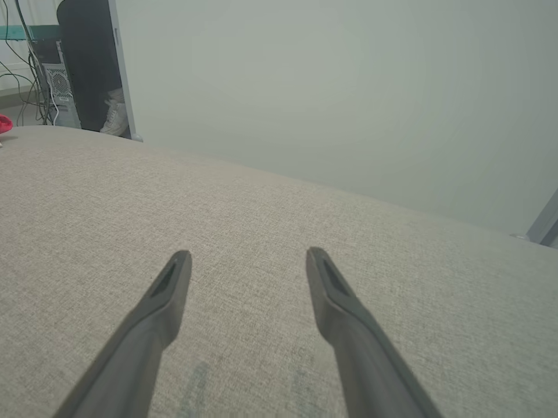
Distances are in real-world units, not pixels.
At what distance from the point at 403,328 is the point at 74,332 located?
177 mm

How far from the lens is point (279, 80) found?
1.887 ft

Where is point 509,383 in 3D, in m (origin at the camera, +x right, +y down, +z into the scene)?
(0.113, 0.086, 0.151)

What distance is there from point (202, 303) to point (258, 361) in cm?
4.5

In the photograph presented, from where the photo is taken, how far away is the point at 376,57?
503 mm

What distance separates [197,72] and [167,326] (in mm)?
664

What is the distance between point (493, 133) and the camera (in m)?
0.499

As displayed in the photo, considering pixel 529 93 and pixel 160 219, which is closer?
pixel 160 219

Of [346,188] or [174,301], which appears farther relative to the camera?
[346,188]

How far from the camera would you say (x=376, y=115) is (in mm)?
545

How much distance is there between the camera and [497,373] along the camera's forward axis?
6.10 inches

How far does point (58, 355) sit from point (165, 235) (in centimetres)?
10.0

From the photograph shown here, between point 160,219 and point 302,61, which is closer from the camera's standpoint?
point 160,219

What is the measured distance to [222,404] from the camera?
0.395ft

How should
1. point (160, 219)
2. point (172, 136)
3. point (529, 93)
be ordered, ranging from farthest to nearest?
point (172, 136) > point (529, 93) > point (160, 219)

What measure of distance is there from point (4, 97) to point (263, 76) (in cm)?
142.5

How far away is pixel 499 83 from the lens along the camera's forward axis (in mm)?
468

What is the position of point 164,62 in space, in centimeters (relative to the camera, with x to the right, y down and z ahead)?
(-26.7, -34.5, 64.2)

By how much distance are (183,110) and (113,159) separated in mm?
399

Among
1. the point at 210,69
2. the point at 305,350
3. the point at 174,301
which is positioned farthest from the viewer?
the point at 210,69

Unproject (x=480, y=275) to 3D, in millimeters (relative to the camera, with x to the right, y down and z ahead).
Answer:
(147, 49, 227)

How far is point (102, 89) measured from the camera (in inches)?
40.16

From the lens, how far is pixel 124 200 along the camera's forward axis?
0.246 meters
